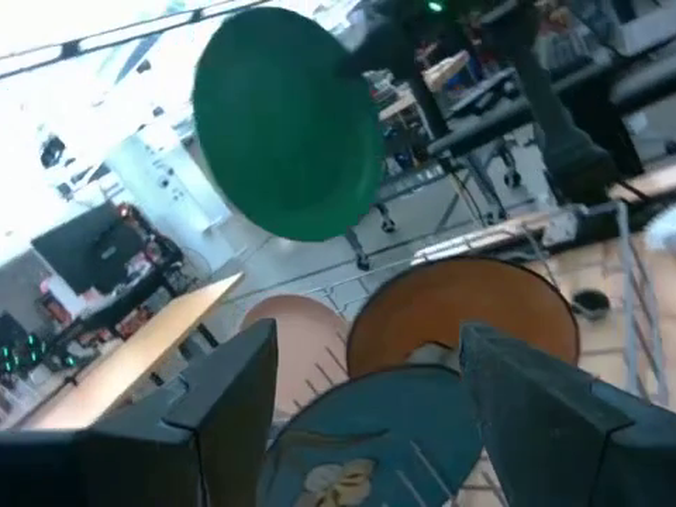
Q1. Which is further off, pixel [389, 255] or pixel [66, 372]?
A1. Pixel [389, 255].

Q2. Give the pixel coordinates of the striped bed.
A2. The camera can't see the striped bed from here.

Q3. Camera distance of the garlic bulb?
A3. The camera can't see the garlic bulb from here.

